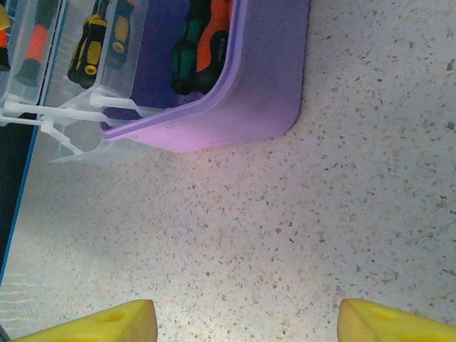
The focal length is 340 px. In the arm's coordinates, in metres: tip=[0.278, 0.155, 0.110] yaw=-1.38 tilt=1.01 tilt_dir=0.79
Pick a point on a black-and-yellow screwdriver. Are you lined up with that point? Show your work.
Black-and-yellow screwdriver: pixel (85, 60)
Where the gripper would land, going straight down: (381, 308)
Offset right in the picture ≈ -0.168 m
Offset up in the picture ≈ 0.181 m
Picture right, in the arm's axes = (cos(yaw), sin(yaw)) = (cos(-1.38), sin(-1.38)) = (0.190, -0.982)
Picture up, in the arm's axes = (-sin(yaw), cos(yaw)) = (0.982, 0.190)
Move = offset right * picture right + offset up * picture up = -0.168 * (0.190, -0.982) + 0.181 * (0.982, 0.190) = (0.146, 0.199) m
Target = tip + move = (0.278, 0.155) + (0.146, 0.199) = (0.424, 0.354) m
Length of the move = sqrt(0.146^2 + 0.199^2) = 0.247 m
Lined up (within 0.02 m)? 0.247 >= 0.02, so no
